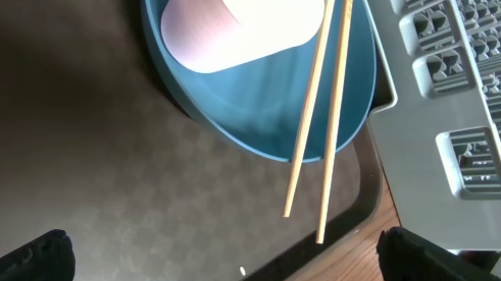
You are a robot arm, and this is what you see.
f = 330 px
1. Does the extended centerline of the gripper come within 4 cm of the round blue plate seen at <243, 100>? (yes/no)
yes
2. Tell me whether the jaws would still fall short of the round blue plate seen at <243, 100> once pushed 30 cm along their axis. (yes/no)
no
